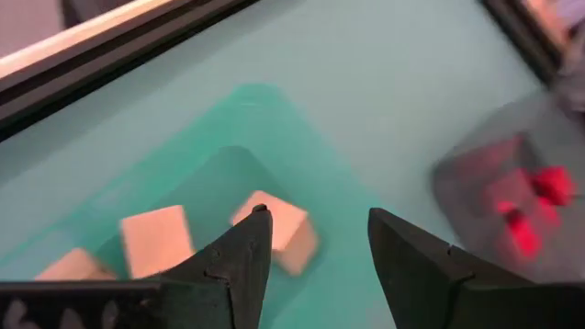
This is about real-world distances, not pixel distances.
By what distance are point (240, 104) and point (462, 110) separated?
23.6 cm

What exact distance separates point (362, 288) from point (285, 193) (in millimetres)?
91

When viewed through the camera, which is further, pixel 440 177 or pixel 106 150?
pixel 440 177

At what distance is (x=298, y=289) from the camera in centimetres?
20.0

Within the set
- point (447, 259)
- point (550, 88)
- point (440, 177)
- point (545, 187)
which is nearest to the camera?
point (447, 259)

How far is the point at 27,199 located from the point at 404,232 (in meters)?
0.189

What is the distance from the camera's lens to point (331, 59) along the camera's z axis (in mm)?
262

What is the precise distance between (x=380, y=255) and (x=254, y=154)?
0.136m

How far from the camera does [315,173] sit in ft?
0.747

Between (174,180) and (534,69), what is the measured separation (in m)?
0.456

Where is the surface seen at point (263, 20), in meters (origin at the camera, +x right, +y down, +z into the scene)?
(-0.024, -0.118, 0.245)

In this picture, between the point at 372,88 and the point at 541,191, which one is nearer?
the point at 372,88

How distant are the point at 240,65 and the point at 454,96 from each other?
0.226 metres

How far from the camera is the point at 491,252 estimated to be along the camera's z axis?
24.6 centimetres

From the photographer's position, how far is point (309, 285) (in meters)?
0.204

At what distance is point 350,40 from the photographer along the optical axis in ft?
0.904

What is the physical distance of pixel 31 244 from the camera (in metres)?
0.154

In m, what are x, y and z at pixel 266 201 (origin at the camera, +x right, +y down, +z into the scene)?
(-0.017, 0.024, 0.195)

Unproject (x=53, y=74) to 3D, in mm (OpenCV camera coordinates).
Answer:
(-134, -50, 167)

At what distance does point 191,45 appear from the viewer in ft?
0.707

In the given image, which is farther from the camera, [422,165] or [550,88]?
[550,88]

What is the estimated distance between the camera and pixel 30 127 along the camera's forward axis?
16.6 cm

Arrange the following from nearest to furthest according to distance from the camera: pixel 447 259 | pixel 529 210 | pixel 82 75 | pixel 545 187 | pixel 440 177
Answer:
pixel 447 259
pixel 82 75
pixel 529 210
pixel 440 177
pixel 545 187
